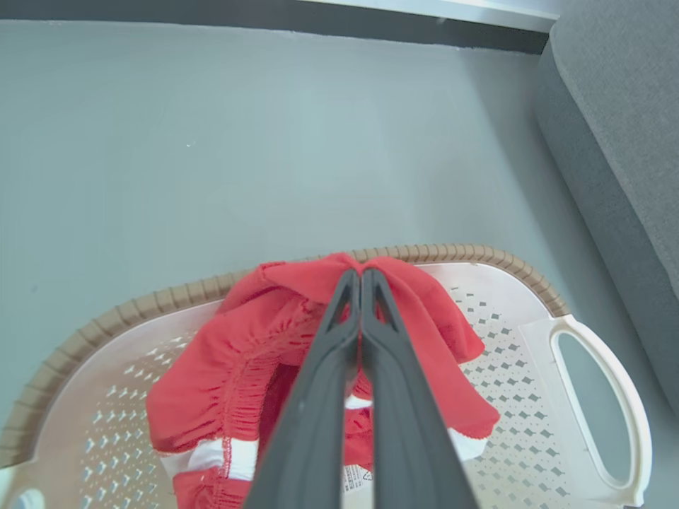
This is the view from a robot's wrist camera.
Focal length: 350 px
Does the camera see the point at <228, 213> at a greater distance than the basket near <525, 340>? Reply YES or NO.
YES
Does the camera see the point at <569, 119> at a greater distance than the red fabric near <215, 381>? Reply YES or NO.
YES
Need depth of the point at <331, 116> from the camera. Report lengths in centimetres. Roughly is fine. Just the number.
40
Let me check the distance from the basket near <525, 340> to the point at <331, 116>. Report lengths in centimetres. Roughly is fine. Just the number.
31
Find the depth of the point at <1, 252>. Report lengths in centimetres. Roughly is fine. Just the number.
27
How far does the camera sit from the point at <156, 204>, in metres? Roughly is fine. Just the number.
0.32
